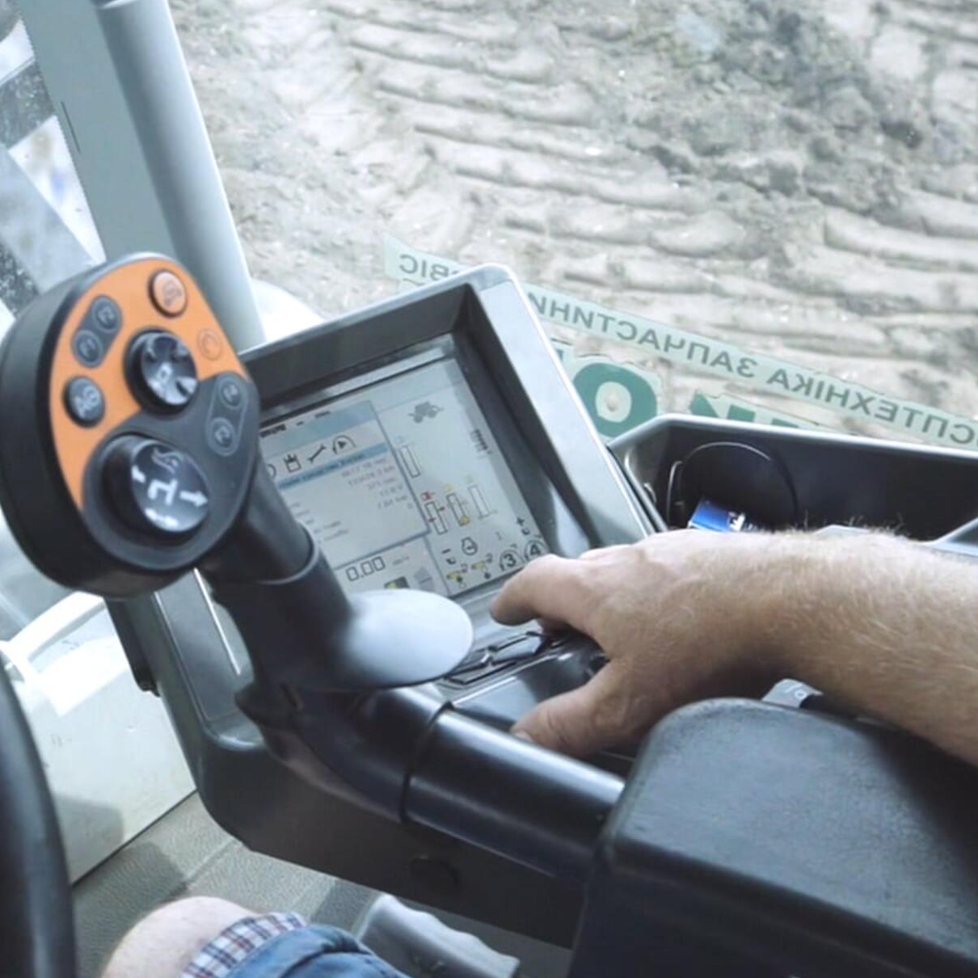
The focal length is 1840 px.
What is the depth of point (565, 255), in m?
1.348
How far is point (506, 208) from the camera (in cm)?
135.6
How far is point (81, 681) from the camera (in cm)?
118.9
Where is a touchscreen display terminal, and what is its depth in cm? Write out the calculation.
Pixel: (405, 485)
Edge pixels: (279, 419), (537, 555)
Apparent size = √((537 - 279)² + (555 - 419)²) = 292 px
Physical size ≈ 16.1 cm
Depth = focal length · physical size / apparent size = 1840 · 16.1 / 292 = 101.5 cm
